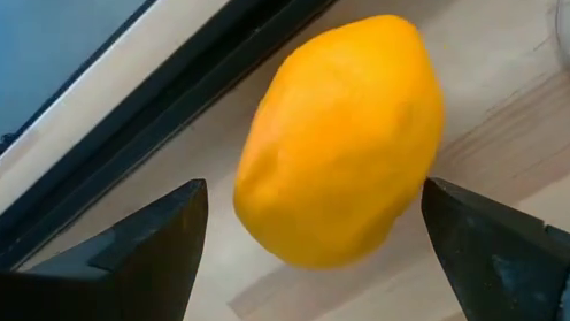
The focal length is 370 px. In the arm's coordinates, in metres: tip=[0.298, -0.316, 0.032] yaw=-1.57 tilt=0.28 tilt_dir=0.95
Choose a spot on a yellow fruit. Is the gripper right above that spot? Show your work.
Yellow fruit: pixel (340, 152)
Spot straight below the gripper: (323, 195)
Offset right in the picture ≈ 0.006 m
Offset up in the picture ≈ 0.016 m
Picture right, in the arm's axes = (cos(yaw), sin(yaw)) = (cos(-1.57), sin(-1.57)) = (0.001, -1.000)
Picture up, in the arm's axes = (-sin(yaw), cos(yaw)) = (1.000, 0.001)
Move = offset right × picture right + offset up × picture up = 0.006 × (0.001, -1.000) + 0.016 × (1.000, 0.001) = (0.016, -0.006) m
Target = tip + move = (0.298, -0.316) + (0.016, -0.006) = (0.314, -0.322) m
Distance to move = √(0.016² + (-0.006)²) = 0.017 m
Lined up (within 0.02 m)? 0.017 < 0.02, so yes
